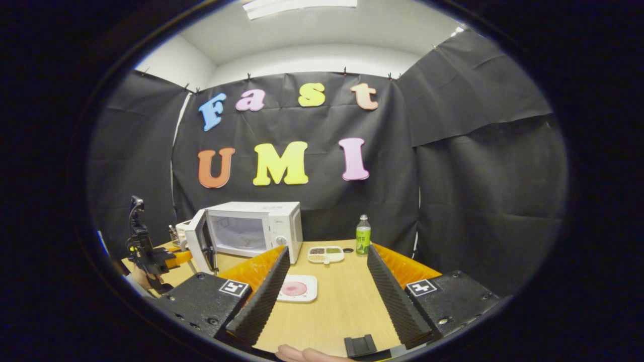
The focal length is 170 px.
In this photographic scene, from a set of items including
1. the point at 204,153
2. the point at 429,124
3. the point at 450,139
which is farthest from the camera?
the point at 204,153

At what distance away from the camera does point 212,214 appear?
0.57 meters

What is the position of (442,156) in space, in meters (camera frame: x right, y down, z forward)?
(0.653, -0.175, 0.702)

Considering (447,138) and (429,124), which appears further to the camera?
(429,124)

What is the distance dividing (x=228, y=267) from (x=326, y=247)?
0.49 meters

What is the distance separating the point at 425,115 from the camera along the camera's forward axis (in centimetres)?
77.9

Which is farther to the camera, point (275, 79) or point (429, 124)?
point (275, 79)

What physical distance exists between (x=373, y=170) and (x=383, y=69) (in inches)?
43.80

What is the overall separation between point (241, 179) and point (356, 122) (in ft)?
2.85

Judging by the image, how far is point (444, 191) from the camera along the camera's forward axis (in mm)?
705

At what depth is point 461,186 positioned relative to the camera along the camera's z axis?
23.02 inches

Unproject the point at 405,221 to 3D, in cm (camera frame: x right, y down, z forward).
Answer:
(54.2, 27.8, 95.1)

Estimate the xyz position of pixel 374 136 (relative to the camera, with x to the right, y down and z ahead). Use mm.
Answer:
(323, -348, 950)

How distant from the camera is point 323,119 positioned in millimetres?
990

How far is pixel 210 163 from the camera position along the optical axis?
92.1 centimetres

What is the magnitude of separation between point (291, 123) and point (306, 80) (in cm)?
45.6

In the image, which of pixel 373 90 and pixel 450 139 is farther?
pixel 373 90

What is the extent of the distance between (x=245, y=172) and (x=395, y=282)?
3.483 feet

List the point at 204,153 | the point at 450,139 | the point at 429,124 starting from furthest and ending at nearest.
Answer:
the point at 204,153, the point at 429,124, the point at 450,139

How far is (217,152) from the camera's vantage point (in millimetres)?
937

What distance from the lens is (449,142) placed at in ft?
2.07

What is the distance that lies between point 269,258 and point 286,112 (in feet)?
3.57

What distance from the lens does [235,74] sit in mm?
943
